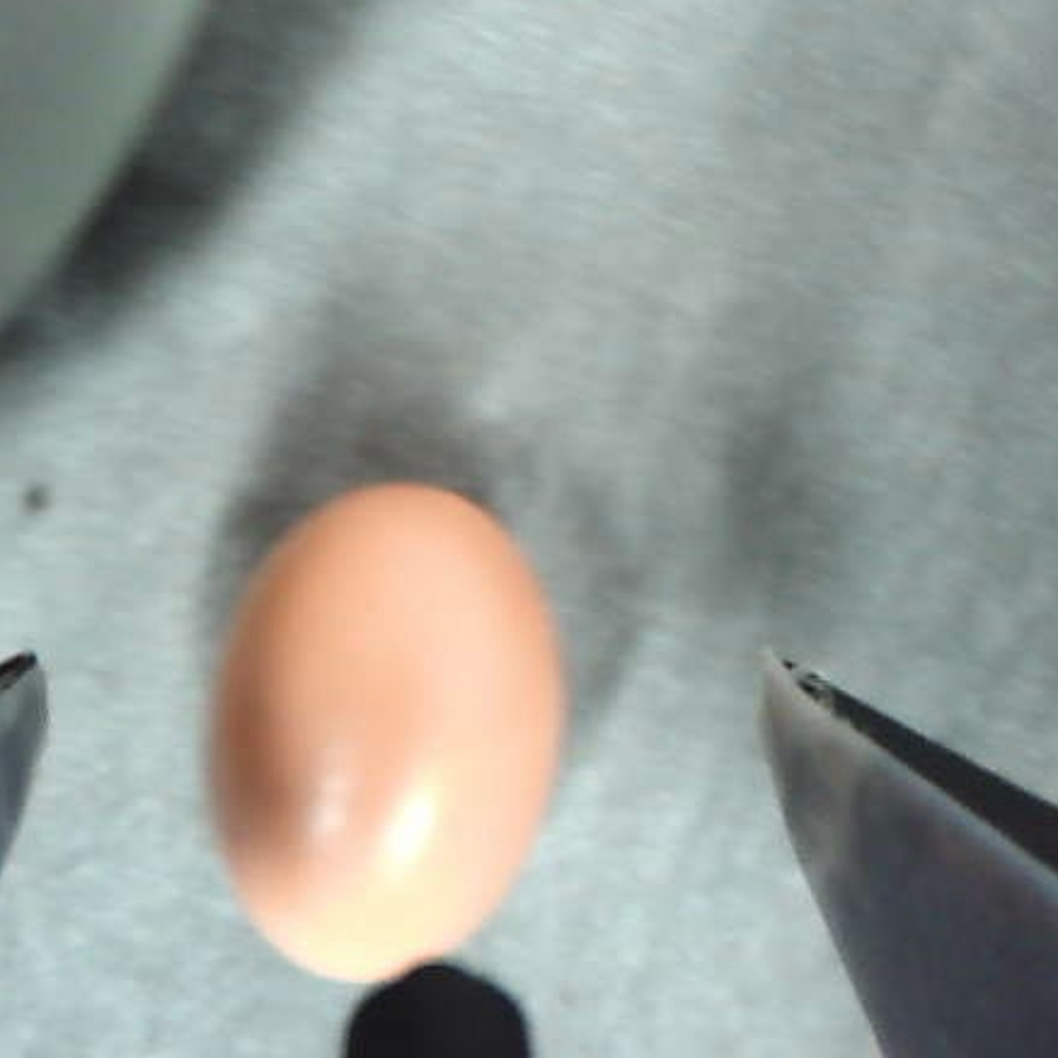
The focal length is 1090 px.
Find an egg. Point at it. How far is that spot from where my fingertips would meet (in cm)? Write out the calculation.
Where the fingertips would meet: at (432, 735), depth ≈ 12.3 cm
Egg: at (391, 696), depth ≈ 12.0 cm
Ahead = object depth - fingertip depth = 12.0 - 12.3 = -0.3 cm
Right of the fingertips ≈ -0.5 cm
Down from the fingertips ≈ -0.5 cm
Straight-line distance = √(ahead² + right² + down²) = √((-0.3)² + (-0.5)² + (-0.5)²) = 0.8 cm
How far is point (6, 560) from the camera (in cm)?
16.1
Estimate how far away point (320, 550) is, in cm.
12.8
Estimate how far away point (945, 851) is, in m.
0.098
